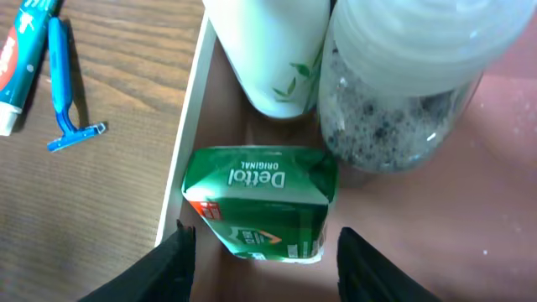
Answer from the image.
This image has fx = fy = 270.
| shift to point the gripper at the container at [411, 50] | Right by 33 mm, then up by 66 mm. |
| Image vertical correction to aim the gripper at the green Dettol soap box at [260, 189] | Up. |
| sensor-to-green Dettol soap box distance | 84 mm. |
